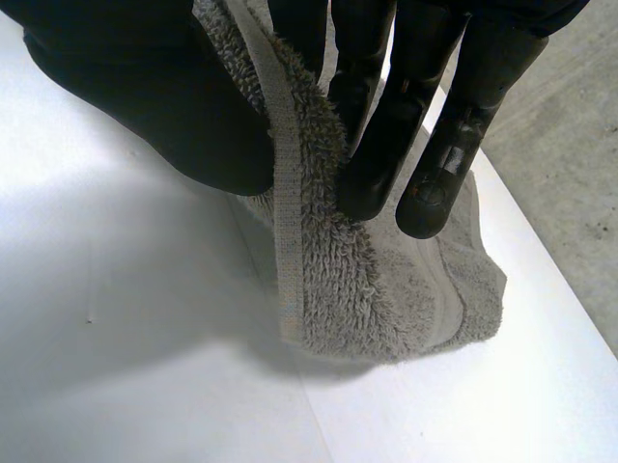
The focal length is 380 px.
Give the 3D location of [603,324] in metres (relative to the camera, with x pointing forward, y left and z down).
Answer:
(0.534, -0.421, 0.137)

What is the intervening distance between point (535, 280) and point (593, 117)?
24.8 cm

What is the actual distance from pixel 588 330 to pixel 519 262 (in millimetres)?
152

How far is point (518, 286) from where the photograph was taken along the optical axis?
440 mm

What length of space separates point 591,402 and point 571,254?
9.10 inches

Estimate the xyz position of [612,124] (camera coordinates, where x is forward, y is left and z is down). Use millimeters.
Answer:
(511, -417, -141)

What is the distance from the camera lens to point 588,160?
20.97 inches

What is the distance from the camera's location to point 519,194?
0.59 meters

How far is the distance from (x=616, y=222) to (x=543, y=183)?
105 mm

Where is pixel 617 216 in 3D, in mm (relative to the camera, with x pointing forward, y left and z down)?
(515, -427, -16)

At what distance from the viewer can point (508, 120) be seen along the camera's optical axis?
59.8 centimetres

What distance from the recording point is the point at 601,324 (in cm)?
53.4

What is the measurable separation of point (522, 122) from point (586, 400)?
39.7cm

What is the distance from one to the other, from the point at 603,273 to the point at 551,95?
0.27 meters

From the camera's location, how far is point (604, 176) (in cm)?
52.1

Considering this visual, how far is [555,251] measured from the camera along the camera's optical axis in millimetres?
565

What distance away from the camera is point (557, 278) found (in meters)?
0.54

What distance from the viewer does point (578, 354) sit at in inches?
17.78
